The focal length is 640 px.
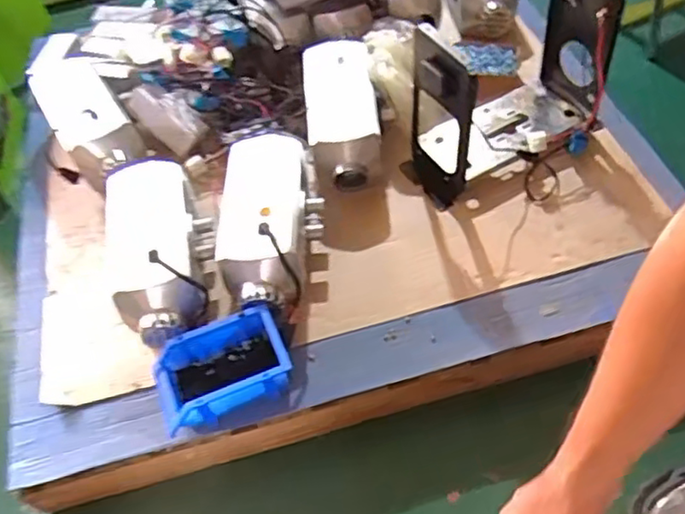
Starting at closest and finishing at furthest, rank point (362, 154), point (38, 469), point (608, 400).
1. point (608, 400)
2. point (38, 469)
3. point (362, 154)

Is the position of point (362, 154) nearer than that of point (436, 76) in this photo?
No

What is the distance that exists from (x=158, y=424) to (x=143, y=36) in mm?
809

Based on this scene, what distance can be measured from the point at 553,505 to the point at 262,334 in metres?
0.526

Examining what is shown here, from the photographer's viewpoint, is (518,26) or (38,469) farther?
(518,26)

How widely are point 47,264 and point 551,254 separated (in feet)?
2.655

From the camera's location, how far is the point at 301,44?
1283 millimetres

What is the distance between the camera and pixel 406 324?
946mm

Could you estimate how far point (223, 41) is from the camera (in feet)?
4.030

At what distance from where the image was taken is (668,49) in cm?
148.7

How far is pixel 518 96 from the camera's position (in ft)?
3.852

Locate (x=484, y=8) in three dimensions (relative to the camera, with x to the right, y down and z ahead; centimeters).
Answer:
(29.0, -50.3, 131.8)

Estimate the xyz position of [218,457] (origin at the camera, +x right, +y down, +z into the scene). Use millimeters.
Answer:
(-179, 290, 918)

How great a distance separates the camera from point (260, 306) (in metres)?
0.895

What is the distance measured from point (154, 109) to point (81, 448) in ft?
1.951

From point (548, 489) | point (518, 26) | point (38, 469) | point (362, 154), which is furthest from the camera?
point (518, 26)

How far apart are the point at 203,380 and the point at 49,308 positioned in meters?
0.302

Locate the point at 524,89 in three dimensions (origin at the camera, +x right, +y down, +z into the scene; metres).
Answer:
(0.336, -0.308, 1.185)

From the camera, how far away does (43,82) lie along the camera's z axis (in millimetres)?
1236

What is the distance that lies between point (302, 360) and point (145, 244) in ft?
1.007

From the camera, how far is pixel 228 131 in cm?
118.5

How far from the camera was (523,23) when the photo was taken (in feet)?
4.286

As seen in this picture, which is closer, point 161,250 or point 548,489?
point 548,489
